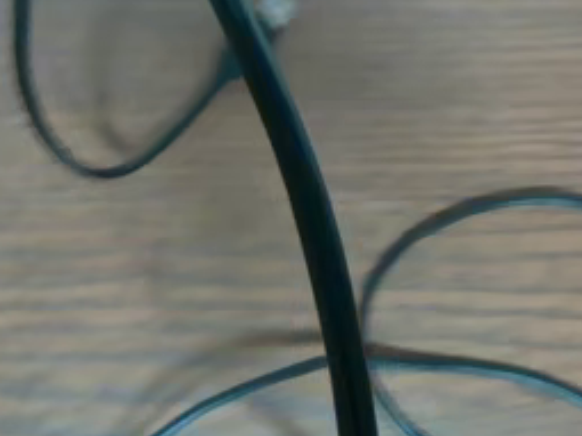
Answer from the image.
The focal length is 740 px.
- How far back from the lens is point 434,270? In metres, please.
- 0.315 m.
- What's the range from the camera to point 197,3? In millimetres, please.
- 333 mm.
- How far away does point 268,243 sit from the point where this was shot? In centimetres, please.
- 31.3 cm.
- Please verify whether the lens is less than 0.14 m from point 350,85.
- No.
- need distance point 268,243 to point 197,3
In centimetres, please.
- 10.8 cm.
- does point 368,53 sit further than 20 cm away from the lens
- Yes.
